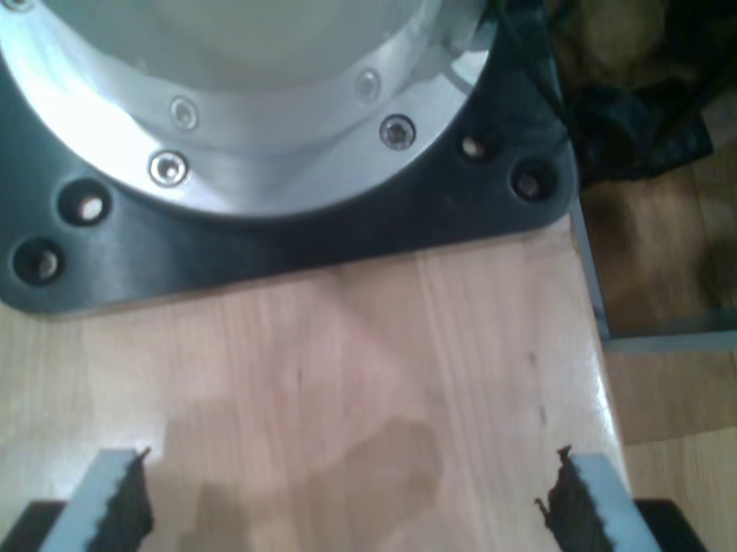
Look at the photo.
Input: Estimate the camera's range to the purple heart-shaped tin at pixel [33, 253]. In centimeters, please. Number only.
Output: not in frame
Input: I'm wondering how far the spot at [151, 301] is from the spot at [410, 432]. In centimeters, please. Number only.
Output: 7.5
Input: Is it the case that the spot at [599, 192] is closer to the camera than the black base plate at pixel [288, 246]? Return a boolean.
Output: false
Input: Which sits further from the lens, the spot at [118, 37] or the spot at [699, 514]?
Output: spot at [699, 514]
Input: distance from camera to the silver flange at pixel [229, 102], in centimeters? Number only.
Output: 16.5
